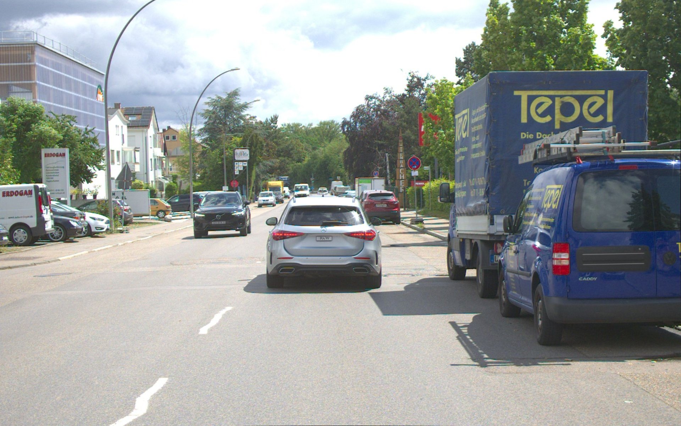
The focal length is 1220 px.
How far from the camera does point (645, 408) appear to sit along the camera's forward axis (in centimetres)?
860

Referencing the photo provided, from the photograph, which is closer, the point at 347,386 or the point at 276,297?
the point at 347,386

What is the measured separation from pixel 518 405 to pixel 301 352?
340cm

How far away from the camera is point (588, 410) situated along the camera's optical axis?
336 inches

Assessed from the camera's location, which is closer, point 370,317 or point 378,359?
point 378,359

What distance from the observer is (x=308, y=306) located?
16157 mm

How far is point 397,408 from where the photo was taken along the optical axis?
8.72 m

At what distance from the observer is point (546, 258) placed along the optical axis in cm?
1189

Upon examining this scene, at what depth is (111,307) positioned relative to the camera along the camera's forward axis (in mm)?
16583

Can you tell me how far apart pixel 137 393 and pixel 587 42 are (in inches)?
1111

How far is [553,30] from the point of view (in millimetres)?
35991

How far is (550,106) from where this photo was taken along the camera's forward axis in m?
15.9

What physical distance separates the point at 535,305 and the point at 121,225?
35875 mm

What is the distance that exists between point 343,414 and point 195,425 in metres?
1.02

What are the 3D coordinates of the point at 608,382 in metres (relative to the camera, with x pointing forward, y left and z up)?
(9.79, -2.18, -1.39)

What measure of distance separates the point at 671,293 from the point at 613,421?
11.1ft

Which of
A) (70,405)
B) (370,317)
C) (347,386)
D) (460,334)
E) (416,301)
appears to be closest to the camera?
(70,405)

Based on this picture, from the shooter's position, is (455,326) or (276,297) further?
(276,297)

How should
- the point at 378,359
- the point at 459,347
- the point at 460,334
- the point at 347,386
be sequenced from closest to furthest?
the point at 347,386 < the point at 378,359 < the point at 459,347 < the point at 460,334

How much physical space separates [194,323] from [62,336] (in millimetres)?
1656

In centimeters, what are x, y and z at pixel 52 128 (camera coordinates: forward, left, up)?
(6268, 1474, 411)

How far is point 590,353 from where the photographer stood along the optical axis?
37.7 feet

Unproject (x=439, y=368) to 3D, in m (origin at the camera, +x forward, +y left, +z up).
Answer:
(10.64, -0.88, -1.39)
